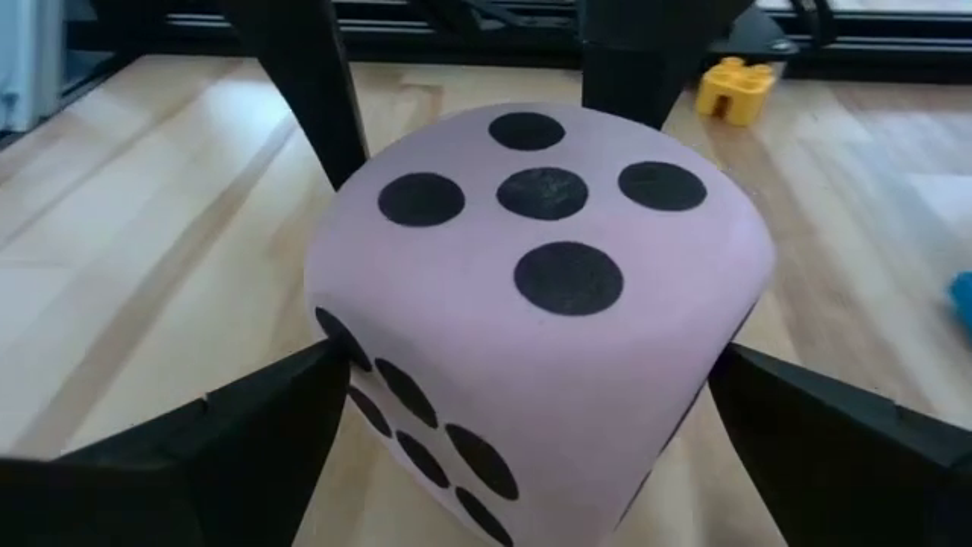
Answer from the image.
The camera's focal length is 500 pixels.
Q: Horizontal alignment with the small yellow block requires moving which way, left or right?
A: right
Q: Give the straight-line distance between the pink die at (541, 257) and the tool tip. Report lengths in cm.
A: 3.9
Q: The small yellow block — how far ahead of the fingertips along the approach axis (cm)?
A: 19.0
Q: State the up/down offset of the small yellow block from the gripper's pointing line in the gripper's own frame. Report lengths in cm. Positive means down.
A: -6.0
